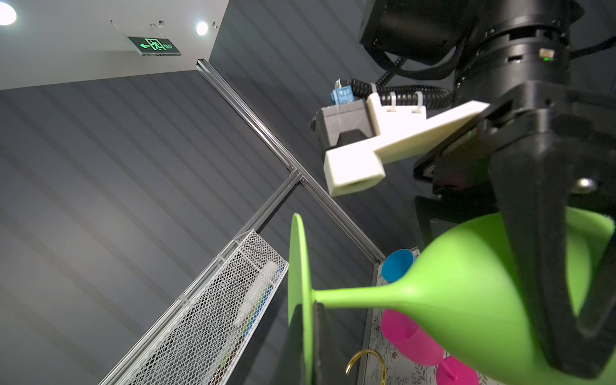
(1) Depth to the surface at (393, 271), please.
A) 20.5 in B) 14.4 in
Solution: A
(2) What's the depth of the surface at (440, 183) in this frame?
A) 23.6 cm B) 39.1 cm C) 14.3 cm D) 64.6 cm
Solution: C
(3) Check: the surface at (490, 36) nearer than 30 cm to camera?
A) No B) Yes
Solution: B
